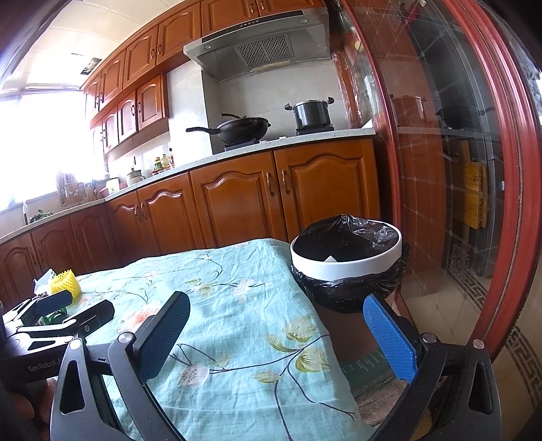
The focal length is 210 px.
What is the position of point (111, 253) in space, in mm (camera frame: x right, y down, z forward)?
(-1270, 161, 1247)

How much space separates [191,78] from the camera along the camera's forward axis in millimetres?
1102

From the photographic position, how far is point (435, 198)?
440 mm

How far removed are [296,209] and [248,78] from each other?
114.9 cm

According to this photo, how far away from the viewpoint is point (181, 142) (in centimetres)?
126.8

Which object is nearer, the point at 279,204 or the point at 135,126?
the point at 279,204

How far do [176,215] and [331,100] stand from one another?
110.1 centimetres

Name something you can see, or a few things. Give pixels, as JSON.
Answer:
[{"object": "bin", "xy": [346, 261]}]

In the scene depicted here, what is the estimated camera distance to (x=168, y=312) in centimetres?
8.5

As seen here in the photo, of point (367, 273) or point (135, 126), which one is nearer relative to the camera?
point (367, 273)

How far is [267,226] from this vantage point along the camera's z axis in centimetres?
100.3

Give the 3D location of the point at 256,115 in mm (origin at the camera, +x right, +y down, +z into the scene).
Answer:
(-133, -852, 1348)

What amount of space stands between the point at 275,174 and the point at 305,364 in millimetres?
849

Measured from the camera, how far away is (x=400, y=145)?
24.59 inches

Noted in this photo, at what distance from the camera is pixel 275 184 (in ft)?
3.054

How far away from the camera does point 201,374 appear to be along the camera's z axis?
0.523 feet

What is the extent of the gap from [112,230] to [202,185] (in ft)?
3.135

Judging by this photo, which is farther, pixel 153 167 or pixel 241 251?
pixel 153 167
